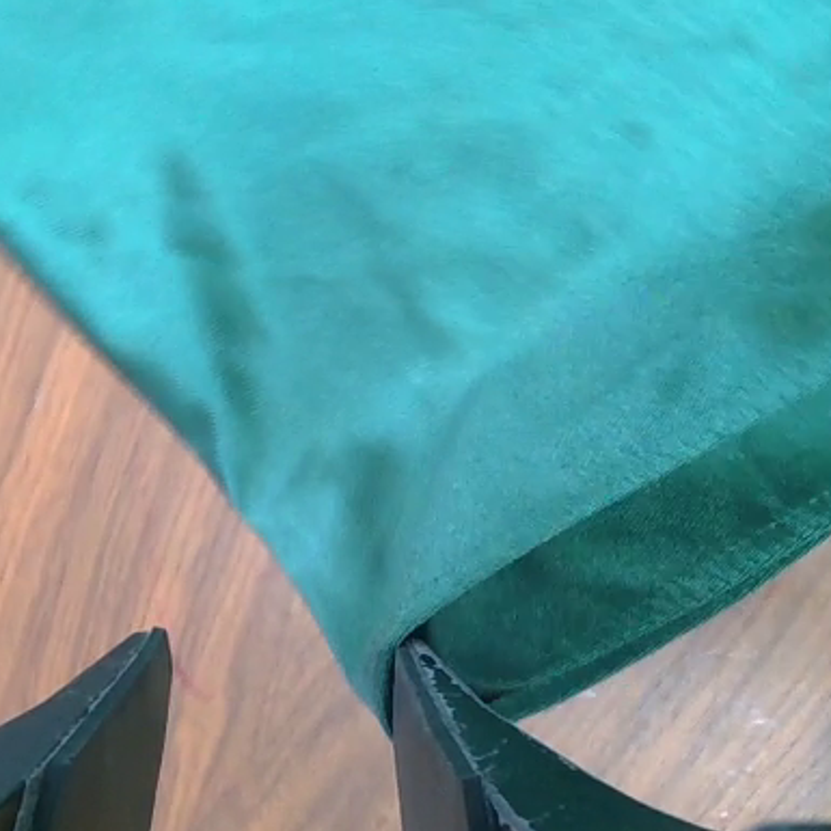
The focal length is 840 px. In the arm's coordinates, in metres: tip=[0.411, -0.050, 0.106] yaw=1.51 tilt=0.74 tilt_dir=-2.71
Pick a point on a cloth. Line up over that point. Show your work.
Cloth: pixel (542, 307)
Where the gripper would land: (410, 555)
Error right in the image: about 0.029 m
Error up in the image: about 0.063 m
Image right, in the arm's axes = (cos(yaw), sin(yaw)) = (cos(1.51), sin(1.51)) = (0.061, 0.998)
Image up, in the arm's axes = (-sin(yaw), cos(yaw)) = (-0.998, 0.061)
Move = error right * image right + error up * image up = 0.029 * (0.061, 0.998) + 0.063 * (-0.998, 0.061) = (-0.061, 0.033) m
Goal = tip + move = (0.411, -0.050) + (-0.061, 0.033) = (0.350, -0.017) m
Length of the move = sqrt((-0.061)^2 + 0.033^2) = 0.069 m
Lined up already (within 0.02 m)? 0.069 >= 0.02, so no
